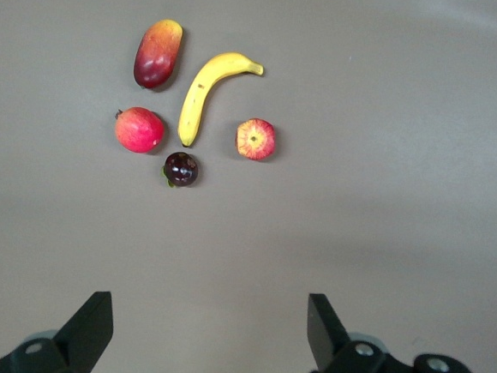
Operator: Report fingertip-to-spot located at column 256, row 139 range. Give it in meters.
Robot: 0.399 m.
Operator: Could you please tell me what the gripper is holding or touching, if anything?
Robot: The gripper isn't holding or touching anything.
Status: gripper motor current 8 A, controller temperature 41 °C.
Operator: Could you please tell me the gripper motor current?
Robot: 8 A
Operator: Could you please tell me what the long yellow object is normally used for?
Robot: Eating, as a fruit
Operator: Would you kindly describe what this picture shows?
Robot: Several pieces of fruit, including a banana and a mango, lie on a plain grey surface, with two black gripper fingers at the bottom edge.
